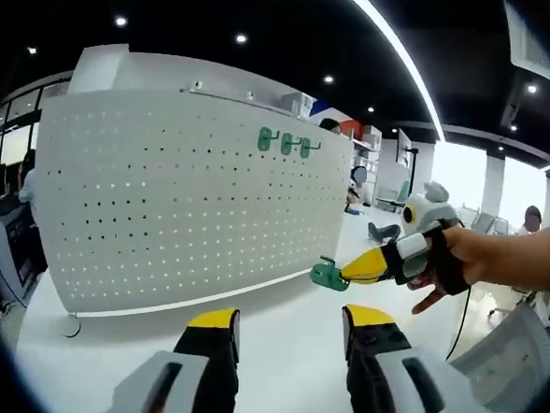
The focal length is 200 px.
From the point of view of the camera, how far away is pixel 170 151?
0.260 meters

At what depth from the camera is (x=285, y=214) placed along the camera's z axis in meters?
0.422

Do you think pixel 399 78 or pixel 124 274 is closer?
pixel 124 274

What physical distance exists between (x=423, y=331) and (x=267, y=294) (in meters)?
0.358

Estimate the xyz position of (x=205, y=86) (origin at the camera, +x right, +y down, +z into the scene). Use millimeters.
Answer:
(-1006, -1714, 2321)

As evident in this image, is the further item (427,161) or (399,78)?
(427,161)

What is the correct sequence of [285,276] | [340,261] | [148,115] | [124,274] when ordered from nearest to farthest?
[148,115] < [124,274] < [285,276] < [340,261]

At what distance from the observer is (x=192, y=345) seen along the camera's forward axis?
0.215ft

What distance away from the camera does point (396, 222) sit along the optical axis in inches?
50.70

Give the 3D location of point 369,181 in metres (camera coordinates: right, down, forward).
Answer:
(2.243, -0.615, 4.326)

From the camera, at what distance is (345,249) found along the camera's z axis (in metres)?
0.708

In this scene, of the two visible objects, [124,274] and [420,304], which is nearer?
[420,304]

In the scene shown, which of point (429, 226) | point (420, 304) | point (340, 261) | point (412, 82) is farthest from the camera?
point (412, 82)

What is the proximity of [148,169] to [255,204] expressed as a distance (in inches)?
7.99

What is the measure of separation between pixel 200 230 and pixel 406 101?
452.4cm

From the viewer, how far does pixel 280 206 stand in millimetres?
409

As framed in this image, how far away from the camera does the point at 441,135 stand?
335.2 centimetres

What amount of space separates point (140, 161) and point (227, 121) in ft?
0.501

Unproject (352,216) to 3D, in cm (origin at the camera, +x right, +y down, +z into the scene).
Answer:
(55.4, 6.7, 133.8)

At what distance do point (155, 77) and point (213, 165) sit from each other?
8.949 ft

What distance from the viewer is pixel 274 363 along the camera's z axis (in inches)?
8.79

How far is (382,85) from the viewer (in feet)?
9.115

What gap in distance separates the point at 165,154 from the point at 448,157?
6236 millimetres
